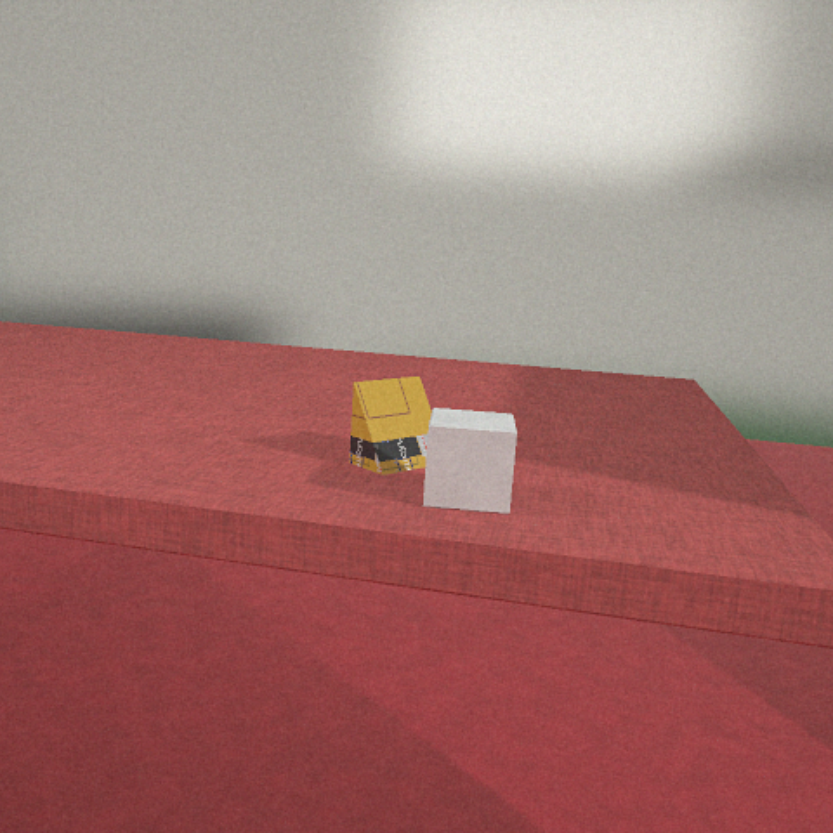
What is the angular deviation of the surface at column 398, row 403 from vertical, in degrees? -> Roughly 32 deg.
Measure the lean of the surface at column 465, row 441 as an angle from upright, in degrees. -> Roughly 0 deg.
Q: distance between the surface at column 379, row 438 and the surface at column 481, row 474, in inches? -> Roughly 3.6 inches.
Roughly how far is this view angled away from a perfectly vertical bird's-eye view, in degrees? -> Roughly 78 deg.
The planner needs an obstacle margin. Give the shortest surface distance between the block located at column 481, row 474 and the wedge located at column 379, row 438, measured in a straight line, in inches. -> Roughly 1.1 inches.
